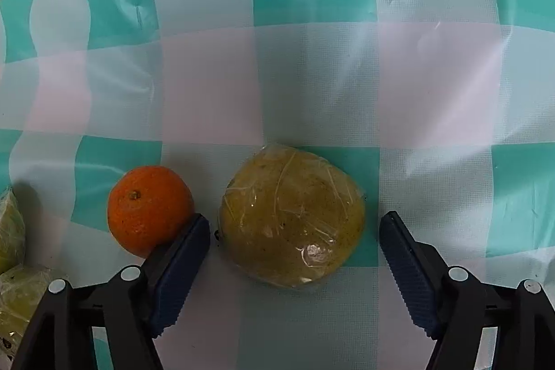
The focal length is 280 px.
the wrapped yellow-green fruit camera depth	9.7 cm
the wrapped yellow-green fruit breadth	5.6 cm
